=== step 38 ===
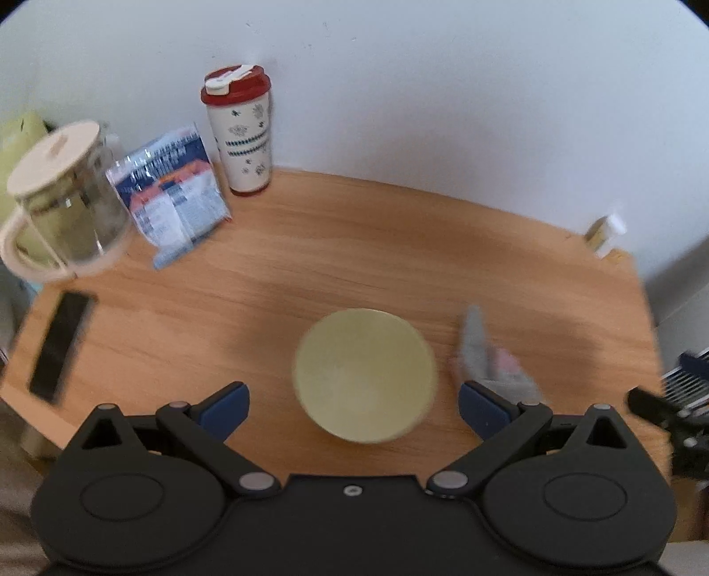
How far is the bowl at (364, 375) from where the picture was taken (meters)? About 0.289 metres
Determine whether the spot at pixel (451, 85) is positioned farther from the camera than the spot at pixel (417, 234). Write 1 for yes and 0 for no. 0
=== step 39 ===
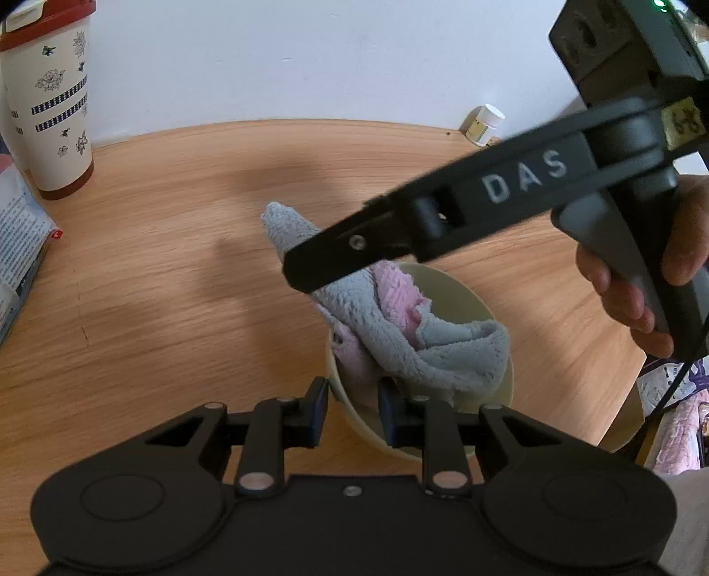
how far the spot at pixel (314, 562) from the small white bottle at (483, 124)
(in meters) About 0.555 metres
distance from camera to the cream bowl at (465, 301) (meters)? About 0.200 metres
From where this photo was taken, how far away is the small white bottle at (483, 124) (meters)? About 0.442 metres
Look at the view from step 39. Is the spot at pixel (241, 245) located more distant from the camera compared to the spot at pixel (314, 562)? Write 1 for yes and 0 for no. 1
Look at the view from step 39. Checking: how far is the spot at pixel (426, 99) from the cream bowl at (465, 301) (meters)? About 0.347 metres
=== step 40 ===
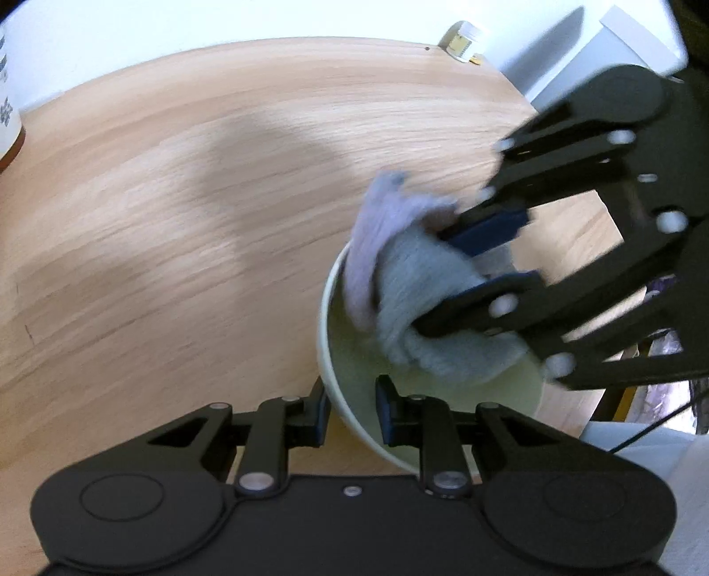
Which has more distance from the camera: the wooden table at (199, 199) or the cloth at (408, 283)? The wooden table
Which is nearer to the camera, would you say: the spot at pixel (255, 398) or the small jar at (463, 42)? The spot at pixel (255, 398)
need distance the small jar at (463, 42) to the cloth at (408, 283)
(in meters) About 0.445 metres
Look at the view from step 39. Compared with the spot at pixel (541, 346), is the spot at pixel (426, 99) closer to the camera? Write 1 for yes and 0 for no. 0
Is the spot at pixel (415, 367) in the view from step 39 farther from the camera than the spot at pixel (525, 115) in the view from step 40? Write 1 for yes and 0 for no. 0
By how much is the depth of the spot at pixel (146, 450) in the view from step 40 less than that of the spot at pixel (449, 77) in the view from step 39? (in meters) 0.308 metres
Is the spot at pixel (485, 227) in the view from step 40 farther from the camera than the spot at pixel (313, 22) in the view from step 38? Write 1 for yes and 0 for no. 0
